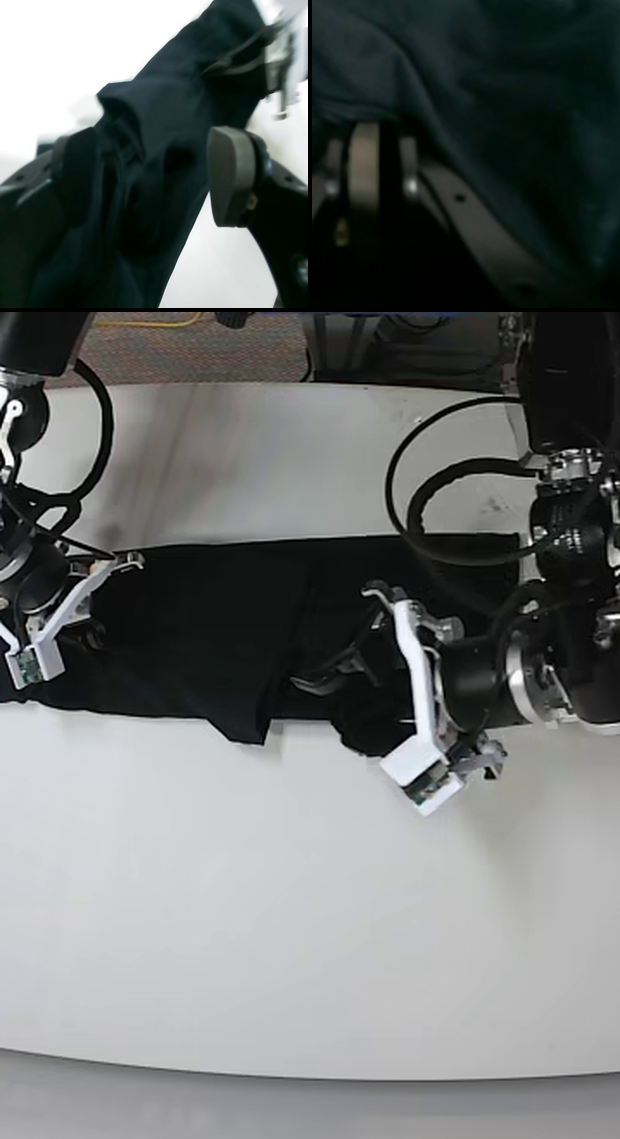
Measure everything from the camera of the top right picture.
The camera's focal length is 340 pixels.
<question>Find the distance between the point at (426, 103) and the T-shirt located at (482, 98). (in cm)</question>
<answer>They're about 2.1 cm apart.</answer>
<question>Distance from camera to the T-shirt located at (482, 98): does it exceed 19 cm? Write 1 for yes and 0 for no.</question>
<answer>0</answer>
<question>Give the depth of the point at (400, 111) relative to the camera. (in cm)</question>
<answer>Roughly 11.4 cm.</answer>
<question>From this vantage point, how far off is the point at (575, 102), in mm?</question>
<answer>126 mm, roughly.</answer>
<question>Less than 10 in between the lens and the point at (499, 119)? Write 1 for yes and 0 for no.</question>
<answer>1</answer>
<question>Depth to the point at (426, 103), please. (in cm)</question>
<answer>Looks like 11.4 cm.</answer>
